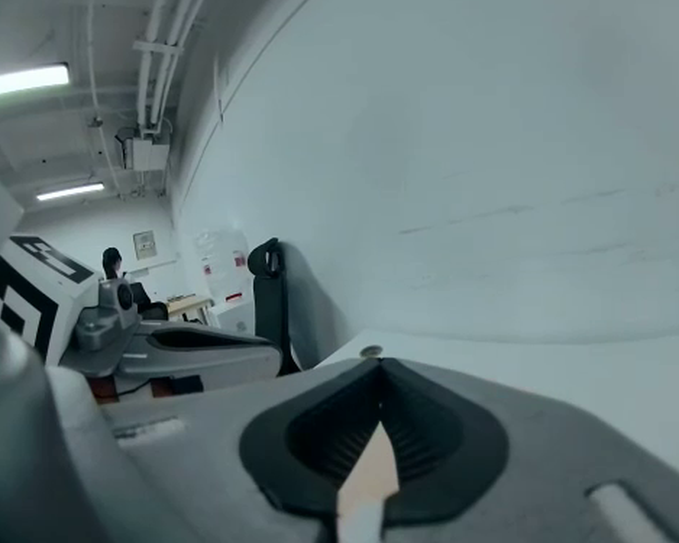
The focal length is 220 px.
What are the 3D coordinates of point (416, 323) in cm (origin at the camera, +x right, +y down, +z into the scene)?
(22.5, 16.1, 62.2)

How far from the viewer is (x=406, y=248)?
1.906 ft

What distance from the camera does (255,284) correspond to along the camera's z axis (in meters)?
1.159

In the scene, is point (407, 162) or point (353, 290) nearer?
point (407, 162)

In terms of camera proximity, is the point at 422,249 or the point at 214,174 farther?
the point at 214,174

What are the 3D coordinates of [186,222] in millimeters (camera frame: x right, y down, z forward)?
(-2113, -613, 2719)

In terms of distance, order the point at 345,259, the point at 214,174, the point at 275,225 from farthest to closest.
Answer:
the point at 214,174 > the point at 275,225 > the point at 345,259

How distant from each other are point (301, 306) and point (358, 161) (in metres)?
0.708

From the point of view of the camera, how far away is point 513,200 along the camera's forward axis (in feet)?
1.155

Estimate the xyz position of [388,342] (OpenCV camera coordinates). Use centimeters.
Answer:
(14.2, 21.5, 63.3)

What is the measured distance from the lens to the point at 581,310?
294mm

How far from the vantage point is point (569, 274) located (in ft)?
0.989

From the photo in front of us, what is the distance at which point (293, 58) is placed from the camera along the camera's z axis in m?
0.674

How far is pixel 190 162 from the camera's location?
6.749 feet

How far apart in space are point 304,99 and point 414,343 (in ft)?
3.064

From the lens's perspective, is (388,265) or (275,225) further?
(275,225)

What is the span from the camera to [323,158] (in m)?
0.703

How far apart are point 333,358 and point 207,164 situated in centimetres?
184.3

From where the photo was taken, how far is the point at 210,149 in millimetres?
1513

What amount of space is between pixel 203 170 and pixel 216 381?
2.191 m

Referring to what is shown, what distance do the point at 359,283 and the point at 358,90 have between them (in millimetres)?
622

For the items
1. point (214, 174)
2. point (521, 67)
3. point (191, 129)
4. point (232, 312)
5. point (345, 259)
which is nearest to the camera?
point (521, 67)

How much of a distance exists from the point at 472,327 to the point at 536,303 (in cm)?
17.4
